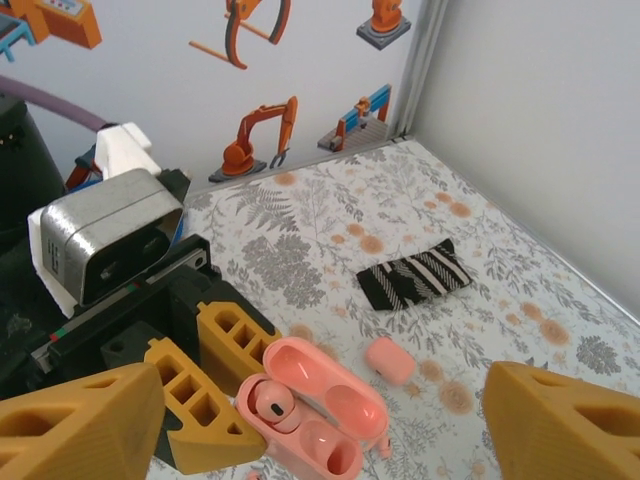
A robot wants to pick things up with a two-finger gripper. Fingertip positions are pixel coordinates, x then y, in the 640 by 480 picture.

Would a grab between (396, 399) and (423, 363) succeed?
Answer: No

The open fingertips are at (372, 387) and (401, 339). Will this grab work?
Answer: Yes

